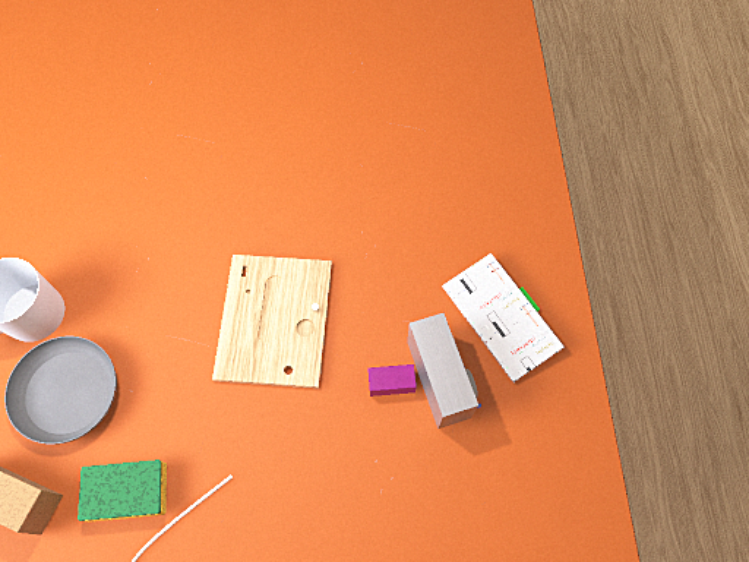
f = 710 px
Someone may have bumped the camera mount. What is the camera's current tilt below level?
68°
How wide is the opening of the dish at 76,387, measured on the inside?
0.15 m
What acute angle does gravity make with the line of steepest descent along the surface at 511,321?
82°
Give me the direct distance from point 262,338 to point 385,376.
0.19 m
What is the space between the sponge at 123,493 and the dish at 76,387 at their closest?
0.04 m
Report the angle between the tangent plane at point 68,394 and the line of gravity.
90°
